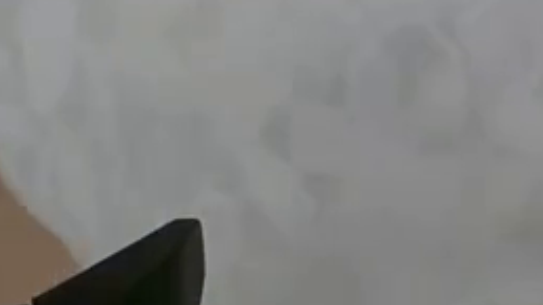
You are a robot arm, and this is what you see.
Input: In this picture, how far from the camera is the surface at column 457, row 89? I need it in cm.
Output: 20.8 centimetres.
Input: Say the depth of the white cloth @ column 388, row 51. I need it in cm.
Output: 20.5 centimetres.
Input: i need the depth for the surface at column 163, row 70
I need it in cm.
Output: 21.1 centimetres.
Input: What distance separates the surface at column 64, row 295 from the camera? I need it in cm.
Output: 8.1 centimetres.
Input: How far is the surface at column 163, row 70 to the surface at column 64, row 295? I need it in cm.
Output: 13.7 centimetres.
